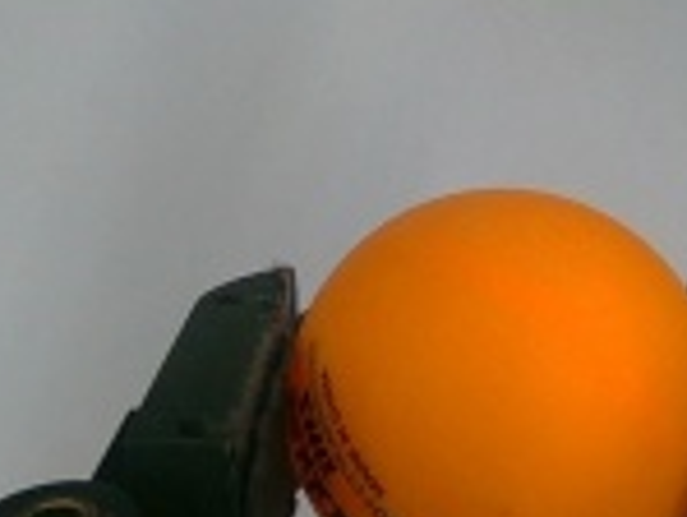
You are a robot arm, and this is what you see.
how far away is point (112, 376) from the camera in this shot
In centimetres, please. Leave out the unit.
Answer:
35.0
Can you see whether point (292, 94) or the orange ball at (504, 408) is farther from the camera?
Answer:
point (292, 94)
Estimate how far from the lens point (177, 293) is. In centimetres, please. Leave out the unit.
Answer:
35.7
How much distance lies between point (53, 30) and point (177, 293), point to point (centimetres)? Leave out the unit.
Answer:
12.8
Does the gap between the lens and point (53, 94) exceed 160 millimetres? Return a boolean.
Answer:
True
